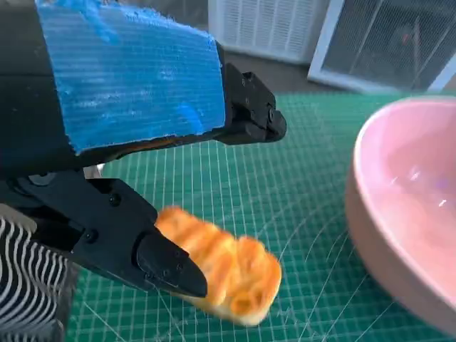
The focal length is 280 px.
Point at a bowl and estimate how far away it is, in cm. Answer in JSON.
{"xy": [401, 192], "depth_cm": 27.8}
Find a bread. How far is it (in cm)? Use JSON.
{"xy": [243, 273], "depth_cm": 17.6}
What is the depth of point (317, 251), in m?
0.255
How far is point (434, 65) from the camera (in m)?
1.128
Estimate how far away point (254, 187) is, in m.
0.295
